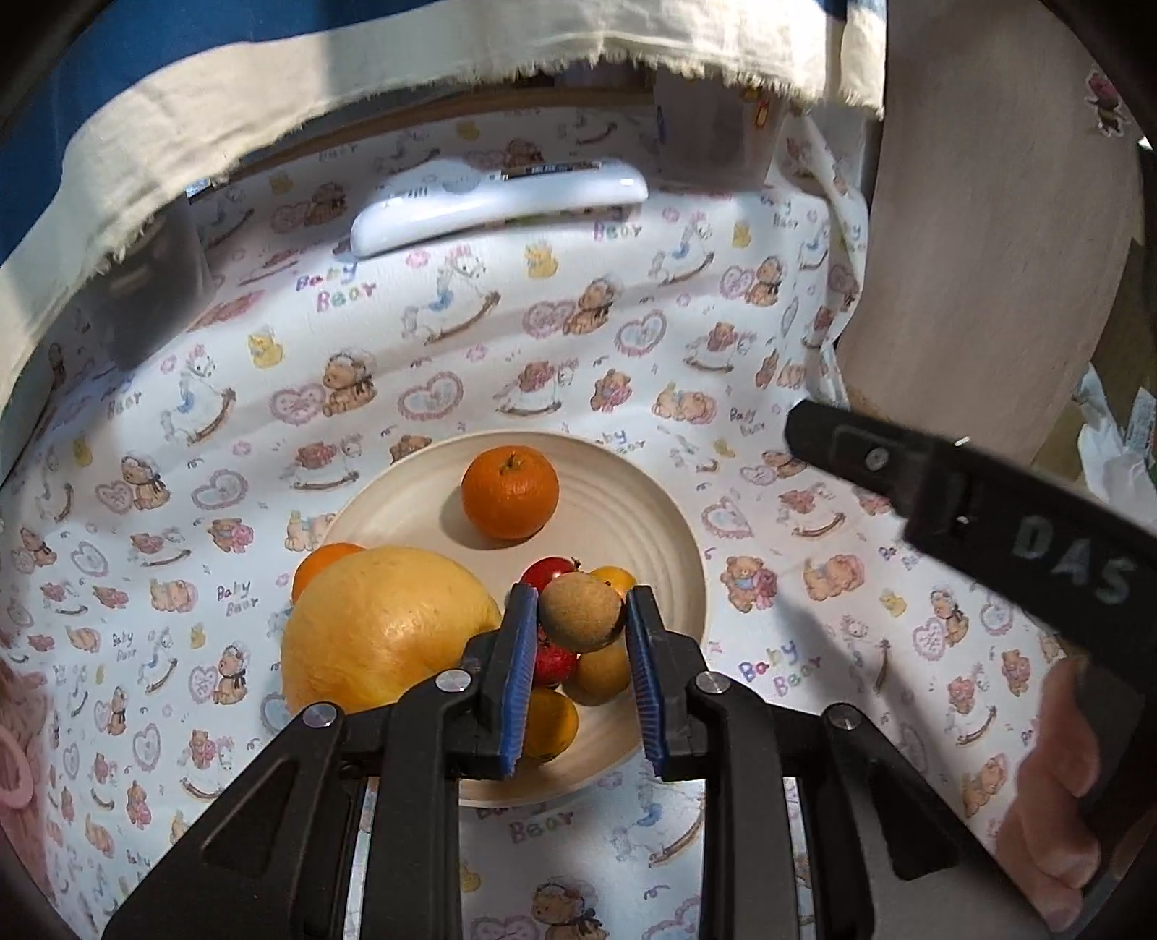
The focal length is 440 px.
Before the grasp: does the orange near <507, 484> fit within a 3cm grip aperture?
no
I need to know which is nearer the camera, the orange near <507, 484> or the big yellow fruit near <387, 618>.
big yellow fruit
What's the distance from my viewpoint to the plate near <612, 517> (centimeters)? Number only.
23.2
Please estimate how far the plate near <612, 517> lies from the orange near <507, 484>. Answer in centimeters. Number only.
5.9
